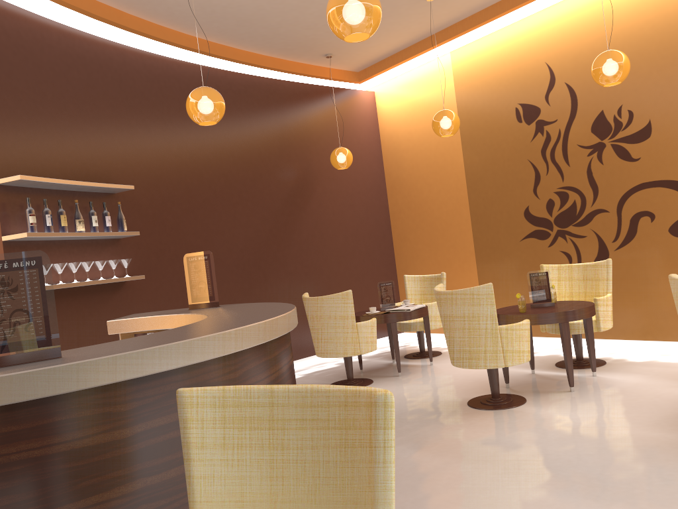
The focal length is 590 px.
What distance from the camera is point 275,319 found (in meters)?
2.84

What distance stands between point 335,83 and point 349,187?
5.04 feet

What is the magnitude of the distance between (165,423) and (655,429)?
315 cm

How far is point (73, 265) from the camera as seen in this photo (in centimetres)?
502

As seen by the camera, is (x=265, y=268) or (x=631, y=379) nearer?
(x=631, y=379)

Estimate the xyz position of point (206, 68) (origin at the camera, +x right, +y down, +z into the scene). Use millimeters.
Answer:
(-1576, -2205, 6972)

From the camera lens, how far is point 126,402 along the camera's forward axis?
7.12 ft

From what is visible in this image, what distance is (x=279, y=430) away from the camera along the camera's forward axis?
175 centimetres

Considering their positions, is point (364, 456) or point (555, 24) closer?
point (364, 456)

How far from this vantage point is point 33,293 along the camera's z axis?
221 cm

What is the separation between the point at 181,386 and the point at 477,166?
604 centimetres

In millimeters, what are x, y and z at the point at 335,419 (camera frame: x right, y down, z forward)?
(-10, 464, 1649)

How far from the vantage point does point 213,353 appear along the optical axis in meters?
2.40

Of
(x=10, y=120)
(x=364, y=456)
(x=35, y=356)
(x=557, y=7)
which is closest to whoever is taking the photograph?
(x=364, y=456)

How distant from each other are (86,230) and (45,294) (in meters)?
3.42

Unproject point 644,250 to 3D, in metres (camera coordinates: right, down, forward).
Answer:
(3.16, -0.04, 6.06)

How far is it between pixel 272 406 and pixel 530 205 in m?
5.95

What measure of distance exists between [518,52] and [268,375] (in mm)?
5697

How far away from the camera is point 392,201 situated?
29.2ft

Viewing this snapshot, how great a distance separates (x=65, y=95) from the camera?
17.6 ft

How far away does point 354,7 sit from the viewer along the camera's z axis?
2.99 m

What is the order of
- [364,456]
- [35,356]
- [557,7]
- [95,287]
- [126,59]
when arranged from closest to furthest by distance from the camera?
[364,456] → [35,356] → [95,287] → [126,59] → [557,7]

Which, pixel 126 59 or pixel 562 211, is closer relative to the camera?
pixel 126 59
